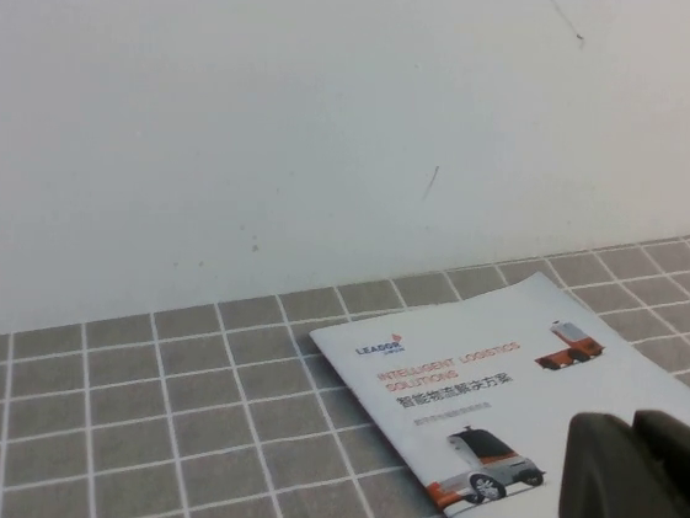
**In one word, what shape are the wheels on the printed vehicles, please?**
Round

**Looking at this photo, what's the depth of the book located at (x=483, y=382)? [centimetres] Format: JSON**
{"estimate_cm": 53.0}

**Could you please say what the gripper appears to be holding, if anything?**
The gripper does not appear to be holding anything.

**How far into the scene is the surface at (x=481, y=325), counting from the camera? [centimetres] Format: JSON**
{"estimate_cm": 59.7}

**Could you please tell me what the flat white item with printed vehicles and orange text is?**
A logistics brochure

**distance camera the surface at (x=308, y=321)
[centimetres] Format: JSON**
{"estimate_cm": 59.7}

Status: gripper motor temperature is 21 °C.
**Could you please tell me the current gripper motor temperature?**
The gripper motor temperature is 21 °C.

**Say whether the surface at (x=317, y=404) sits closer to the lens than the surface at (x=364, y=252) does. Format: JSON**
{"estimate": true}

